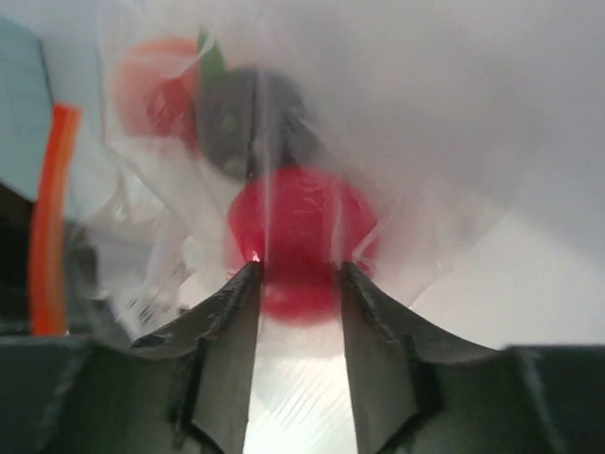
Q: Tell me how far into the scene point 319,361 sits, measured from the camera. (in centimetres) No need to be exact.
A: 23 cm
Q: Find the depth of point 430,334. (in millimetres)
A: 79 mm
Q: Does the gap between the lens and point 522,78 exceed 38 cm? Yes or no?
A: No
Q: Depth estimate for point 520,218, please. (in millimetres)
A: 169 mm
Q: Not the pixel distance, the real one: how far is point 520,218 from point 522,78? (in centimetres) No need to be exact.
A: 6 cm
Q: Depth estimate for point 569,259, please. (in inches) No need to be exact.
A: 6 in
